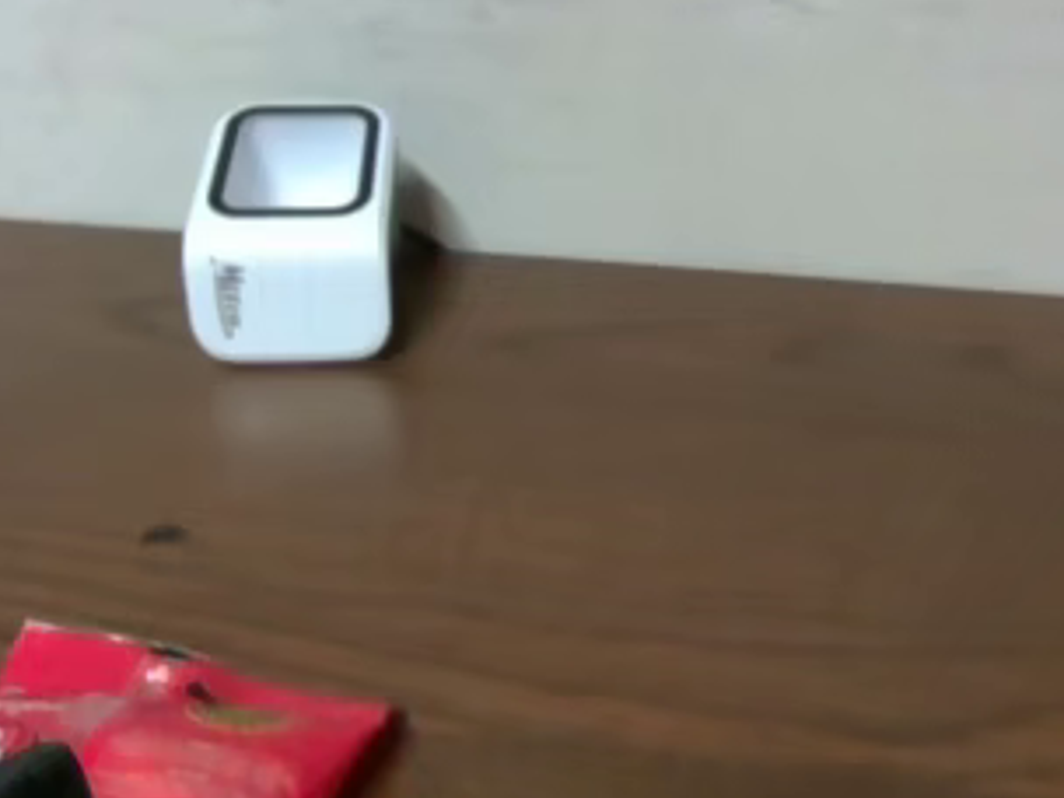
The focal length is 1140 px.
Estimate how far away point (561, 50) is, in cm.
56.2
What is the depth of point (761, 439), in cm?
46.0
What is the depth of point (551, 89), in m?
0.573
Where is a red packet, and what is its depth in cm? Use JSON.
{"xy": [218, 757], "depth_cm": 26.8}
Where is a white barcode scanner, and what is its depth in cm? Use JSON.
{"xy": [288, 232], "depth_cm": 47.8}
